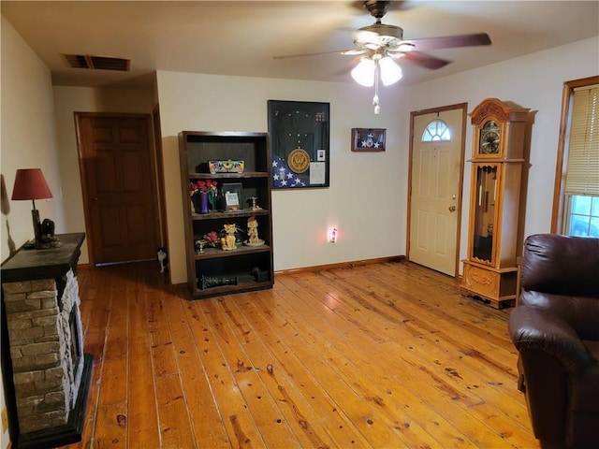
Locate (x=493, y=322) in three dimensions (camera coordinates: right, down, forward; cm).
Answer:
(170, 86, 345)

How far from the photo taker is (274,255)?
193 inches

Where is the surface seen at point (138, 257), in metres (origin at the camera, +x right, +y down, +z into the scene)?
(-2.31, 0.47, 5.62)

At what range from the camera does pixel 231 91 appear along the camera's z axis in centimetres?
438

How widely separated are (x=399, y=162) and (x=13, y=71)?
4.26 metres

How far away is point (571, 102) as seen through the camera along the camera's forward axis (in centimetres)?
334

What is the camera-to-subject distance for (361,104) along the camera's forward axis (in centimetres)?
502

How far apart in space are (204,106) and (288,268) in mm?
2172

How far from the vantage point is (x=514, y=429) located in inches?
83.0

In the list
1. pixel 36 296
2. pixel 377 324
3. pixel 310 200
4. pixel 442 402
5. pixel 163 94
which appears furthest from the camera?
pixel 310 200

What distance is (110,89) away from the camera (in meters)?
5.00

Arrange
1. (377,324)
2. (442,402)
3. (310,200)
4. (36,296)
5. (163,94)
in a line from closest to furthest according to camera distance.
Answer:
(36,296) < (442,402) < (377,324) < (163,94) < (310,200)

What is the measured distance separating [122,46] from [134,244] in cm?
310

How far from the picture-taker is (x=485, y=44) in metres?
2.28

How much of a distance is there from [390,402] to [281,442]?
2.36 feet

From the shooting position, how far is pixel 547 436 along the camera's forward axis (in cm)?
192

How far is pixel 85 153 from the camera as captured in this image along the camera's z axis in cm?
511

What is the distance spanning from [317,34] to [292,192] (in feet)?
7.25

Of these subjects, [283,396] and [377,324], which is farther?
[377,324]

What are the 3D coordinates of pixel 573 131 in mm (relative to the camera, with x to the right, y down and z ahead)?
(2312, -786, 3320)

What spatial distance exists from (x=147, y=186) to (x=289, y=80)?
2.48 m

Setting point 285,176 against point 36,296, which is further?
point 285,176
